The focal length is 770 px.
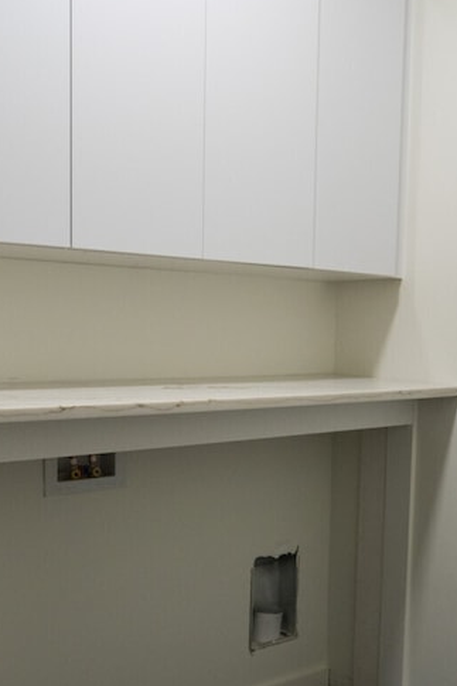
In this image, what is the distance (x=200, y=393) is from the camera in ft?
5.63

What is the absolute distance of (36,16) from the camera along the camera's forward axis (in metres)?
1.57

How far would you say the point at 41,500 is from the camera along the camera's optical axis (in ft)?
6.09

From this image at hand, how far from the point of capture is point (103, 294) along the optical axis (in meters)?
1.98

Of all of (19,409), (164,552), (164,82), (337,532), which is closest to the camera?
(19,409)

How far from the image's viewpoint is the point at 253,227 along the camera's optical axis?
6.32 feet

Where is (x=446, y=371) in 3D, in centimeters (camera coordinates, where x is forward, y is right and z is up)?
(218, 61, -8)

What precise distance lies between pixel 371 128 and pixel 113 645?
156cm

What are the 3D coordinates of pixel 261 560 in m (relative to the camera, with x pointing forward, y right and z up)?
(2.36, 0.10, -0.68)

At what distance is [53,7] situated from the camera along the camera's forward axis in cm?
159

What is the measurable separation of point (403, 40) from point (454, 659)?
1743 mm

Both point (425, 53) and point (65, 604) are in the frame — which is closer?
point (65, 604)

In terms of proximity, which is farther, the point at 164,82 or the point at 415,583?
the point at 415,583

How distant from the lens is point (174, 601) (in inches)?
82.7

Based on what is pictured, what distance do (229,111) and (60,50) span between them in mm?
440

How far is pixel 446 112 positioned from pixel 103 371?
1.17 m

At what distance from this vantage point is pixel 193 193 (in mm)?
1807

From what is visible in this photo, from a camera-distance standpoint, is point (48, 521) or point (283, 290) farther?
point (283, 290)

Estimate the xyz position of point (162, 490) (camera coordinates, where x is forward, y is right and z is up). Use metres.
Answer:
(2.08, -0.18, -0.40)

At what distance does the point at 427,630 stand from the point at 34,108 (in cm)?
173

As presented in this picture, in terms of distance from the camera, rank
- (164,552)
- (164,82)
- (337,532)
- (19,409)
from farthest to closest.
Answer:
(337,532)
(164,552)
(164,82)
(19,409)

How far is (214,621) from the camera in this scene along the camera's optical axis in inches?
86.2

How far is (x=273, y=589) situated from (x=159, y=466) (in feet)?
2.16
